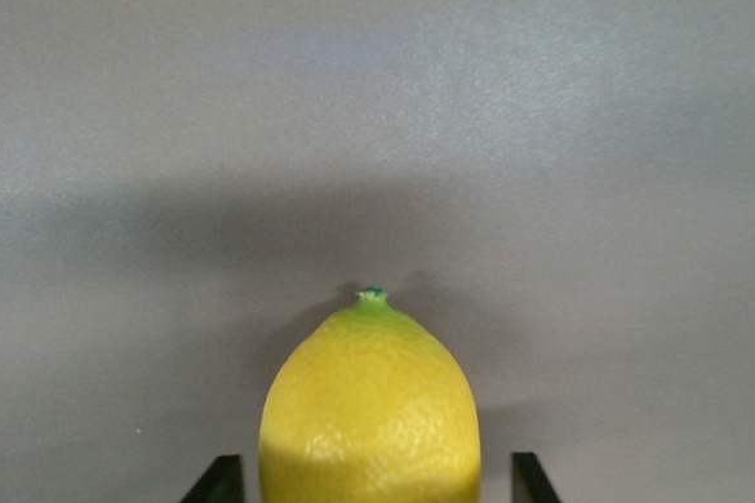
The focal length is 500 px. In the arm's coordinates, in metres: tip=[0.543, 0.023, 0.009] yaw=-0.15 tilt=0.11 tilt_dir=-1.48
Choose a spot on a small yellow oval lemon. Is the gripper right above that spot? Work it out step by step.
Small yellow oval lemon: pixel (372, 444)
Where the gripper would land: (378, 464)
Gap right in the picture: about 0.000 m
Gap up in the picture: about 0.028 m
Picture right, in the arm's axes = (cos(yaw), sin(yaw)) = (cos(-0.15), sin(-0.15)) = (0.989, -0.149)
Picture up, in the arm's axes = (-sin(yaw), cos(yaw)) = (0.149, 0.989)
Move = gap right * picture right + gap up * picture up = 0.000 * (0.989, -0.149) + 0.028 * (0.149, 0.989) = (0.004, 0.028) m
New position = tip + move = (0.543, 0.023) + (0.004, 0.028) = (0.547, 0.051) m
Length of the move = sqrt(0.004^2 + 0.028^2) = 0.028 m
Lined up (within 0.02 m)? 0.028 >= 0.02, so no
